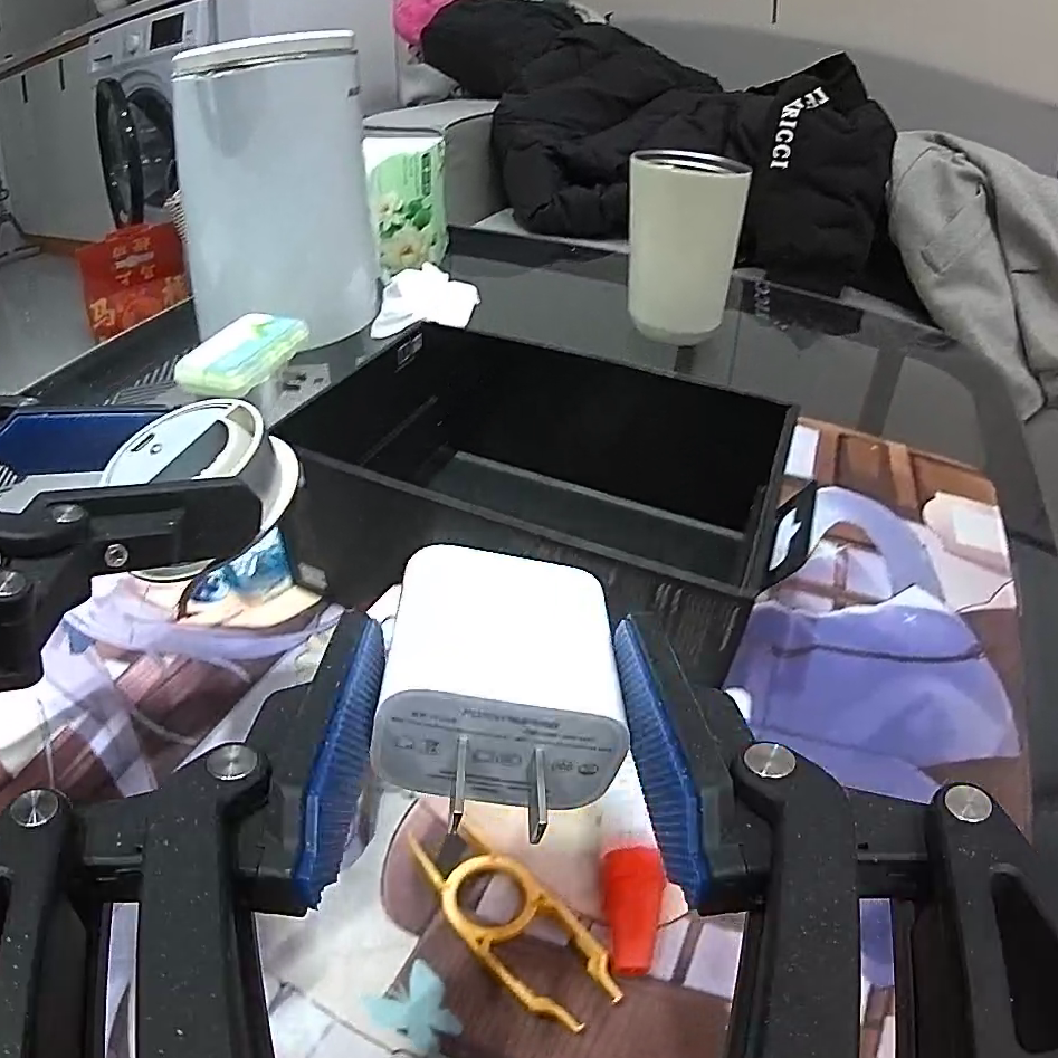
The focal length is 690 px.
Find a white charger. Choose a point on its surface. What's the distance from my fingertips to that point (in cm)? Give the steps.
Where the fingertips would meet: pixel (503, 653), depth ≈ 12.9 cm
White charger: pixel (499, 695), depth ≈ 9.9 cm
Forward = object depth − fingertip depth = 9.9 − 12.9 = -3.0 cm
Right of the fingertips ≈ -0.1 cm
Down from the fingertips ≈ -0.2 cm
Straight-line distance = √(forward² + right² + down²) = √((-3.0)² + (-0.1)² + (-0.2)²) = 3.0 cm
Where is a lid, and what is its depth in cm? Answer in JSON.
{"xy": [283, 45], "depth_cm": 35.6}
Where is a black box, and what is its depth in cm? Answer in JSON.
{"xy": [642, 478], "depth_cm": 29.4}
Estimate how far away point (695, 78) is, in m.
1.14
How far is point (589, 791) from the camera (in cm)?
10.7
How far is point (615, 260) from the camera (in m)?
0.64
